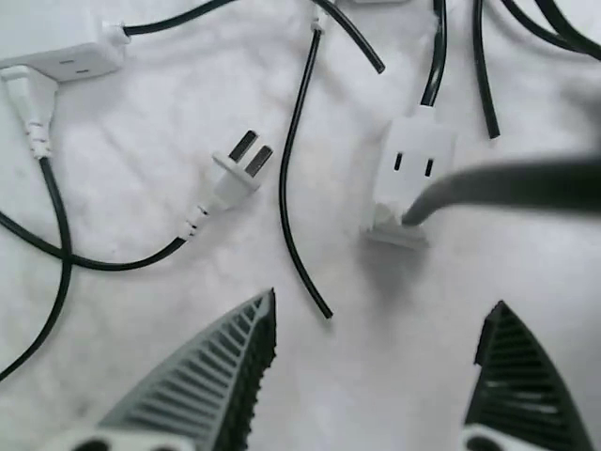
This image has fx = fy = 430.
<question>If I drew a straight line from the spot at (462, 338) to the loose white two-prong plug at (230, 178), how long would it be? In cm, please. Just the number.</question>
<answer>11.2</answer>
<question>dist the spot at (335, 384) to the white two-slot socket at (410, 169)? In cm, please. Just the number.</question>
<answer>9.1</answer>
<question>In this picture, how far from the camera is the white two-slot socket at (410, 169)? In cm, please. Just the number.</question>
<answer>16.0</answer>
